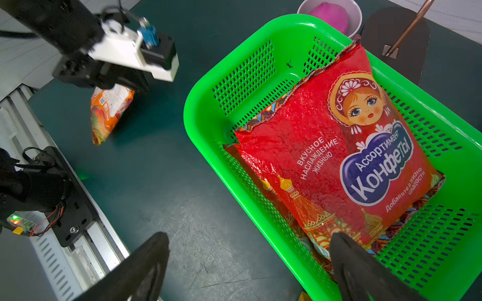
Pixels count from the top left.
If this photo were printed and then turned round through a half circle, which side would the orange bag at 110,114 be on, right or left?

right

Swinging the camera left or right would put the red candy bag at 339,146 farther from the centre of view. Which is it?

left

